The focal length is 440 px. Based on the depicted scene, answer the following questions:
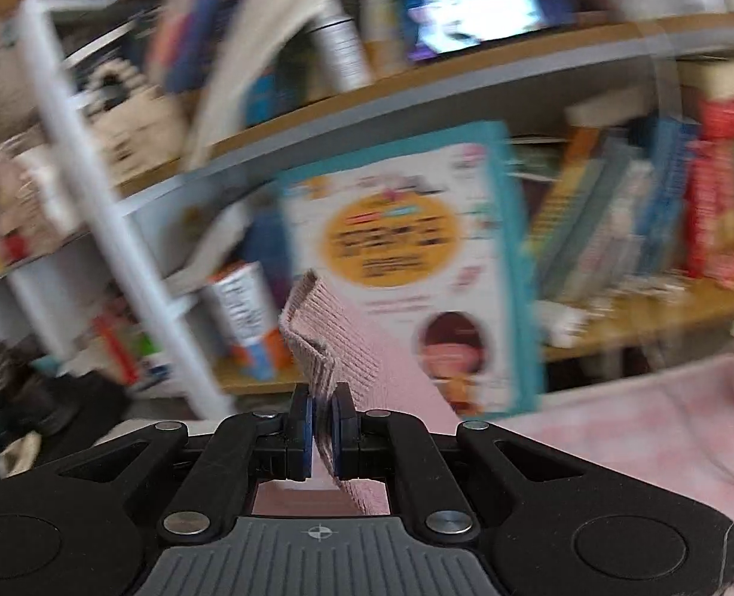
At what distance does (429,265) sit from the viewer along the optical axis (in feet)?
1.376

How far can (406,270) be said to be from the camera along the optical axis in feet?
1.408

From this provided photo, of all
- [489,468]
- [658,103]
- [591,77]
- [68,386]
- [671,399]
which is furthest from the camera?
[68,386]

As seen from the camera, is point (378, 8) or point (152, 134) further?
point (152, 134)

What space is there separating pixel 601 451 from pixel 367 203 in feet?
1.056

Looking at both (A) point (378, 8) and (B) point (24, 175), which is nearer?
(A) point (378, 8)

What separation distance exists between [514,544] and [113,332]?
684mm

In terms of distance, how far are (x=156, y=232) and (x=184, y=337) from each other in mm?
152

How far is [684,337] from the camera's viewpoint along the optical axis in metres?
0.375

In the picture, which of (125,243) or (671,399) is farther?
(125,243)

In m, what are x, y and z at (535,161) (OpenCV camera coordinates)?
(0.170, -0.133, 0.409)

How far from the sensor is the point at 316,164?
444 mm

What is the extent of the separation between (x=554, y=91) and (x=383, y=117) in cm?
21.4

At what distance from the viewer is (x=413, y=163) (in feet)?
1.333

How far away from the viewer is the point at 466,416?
16.83 inches

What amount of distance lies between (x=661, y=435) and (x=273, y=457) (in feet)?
1.254

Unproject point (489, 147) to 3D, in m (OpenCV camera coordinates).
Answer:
(0.113, -0.134, 0.377)

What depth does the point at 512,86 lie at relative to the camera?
45.2 centimetres

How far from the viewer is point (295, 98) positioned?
0.430 m

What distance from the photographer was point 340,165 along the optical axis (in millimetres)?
435

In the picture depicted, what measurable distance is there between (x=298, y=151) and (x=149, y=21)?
24.6 cm

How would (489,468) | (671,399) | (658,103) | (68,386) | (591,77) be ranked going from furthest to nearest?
(68,386) > (591,77) > (658,103) > (671,399) > (489,468)

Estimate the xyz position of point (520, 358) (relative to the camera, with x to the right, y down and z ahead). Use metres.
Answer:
(0.145, 0.056, 0.401)
